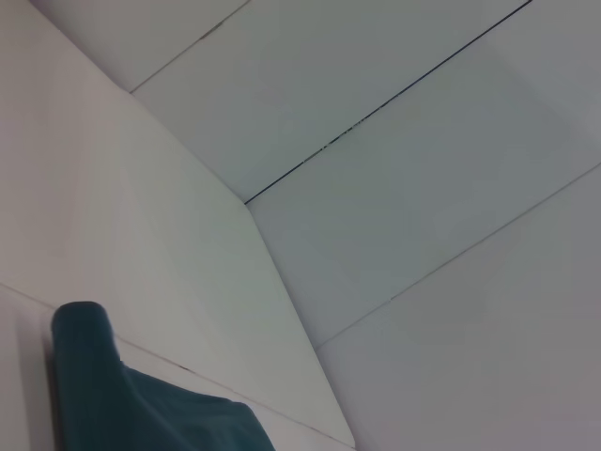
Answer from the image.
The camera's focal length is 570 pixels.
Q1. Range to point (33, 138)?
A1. Roughly 57.3 cm.

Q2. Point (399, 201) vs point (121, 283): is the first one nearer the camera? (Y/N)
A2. N.

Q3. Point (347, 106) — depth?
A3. 118.0 cm, roughly.

